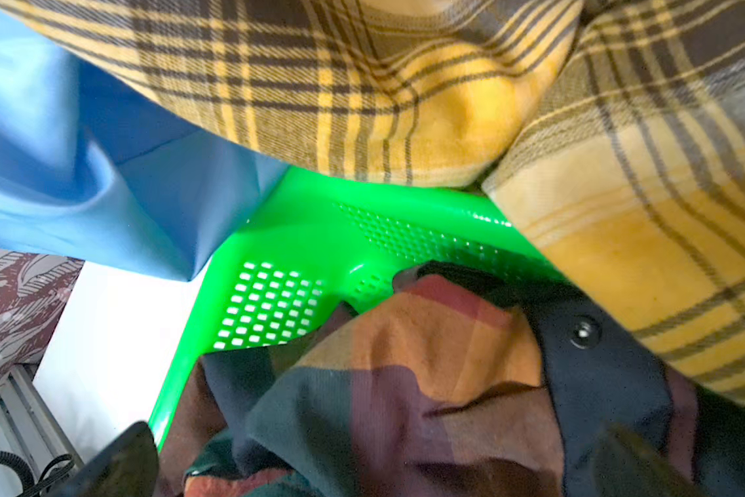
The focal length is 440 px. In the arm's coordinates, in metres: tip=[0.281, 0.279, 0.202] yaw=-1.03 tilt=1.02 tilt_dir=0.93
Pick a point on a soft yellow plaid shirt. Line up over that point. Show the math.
Soft yellow plaid shirt: at (660, 12)
Spot straight below the gripper: (522, 433)
Offset right in the image: about 0.084 m
Offset up in the image: about 0.138 m
Image right, in the arm's axes = (cos(yaw), sin(yaw)) = (cos(-1.03), sin(-1.03)) = (0.515, -0.857)
Image up, in the arm's axes = (-sin(yaw), cos(yaw)) = (0.857, 0.515)
Move = offset right * image right + offset up * image up = 0.084 * (0.515, -0.857) + 0.138 * (0.857, 0.515) = (0.162, -0.001) m
Target = tip + move = (0.281, 0.279) + (0.162, -0.001) = (0.443, 0.278) m
Length of the move = sqrt(0.162^2 + (-0.001)^2) = 0.162 m
Lined up to begin with (within 0.02 m)? 0.162 >= 0.02, so no
